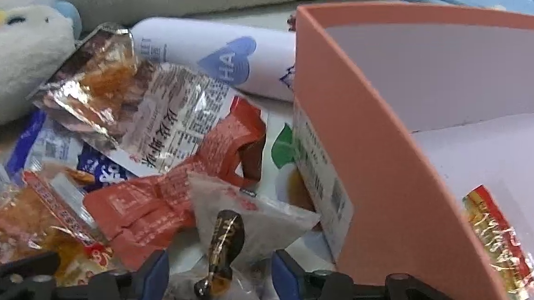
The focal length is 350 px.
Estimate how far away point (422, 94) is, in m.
0.22
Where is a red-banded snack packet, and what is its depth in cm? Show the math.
Pixel: (140, 213)
Opposite edges: (105, 236), (265, 133)
Size in the image = sqrt((265 - 105)**2 + (236 - 133)**2) = 190 px
Real size ~ 11.6 cm
Depth = focal length * real size / size in the image = 350 * 11.6 / 190 = 21.4 cm
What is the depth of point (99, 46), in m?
0.26
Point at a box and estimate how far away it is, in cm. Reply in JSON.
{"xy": [423, 104], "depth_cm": 23.0}
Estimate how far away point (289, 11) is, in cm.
38.8
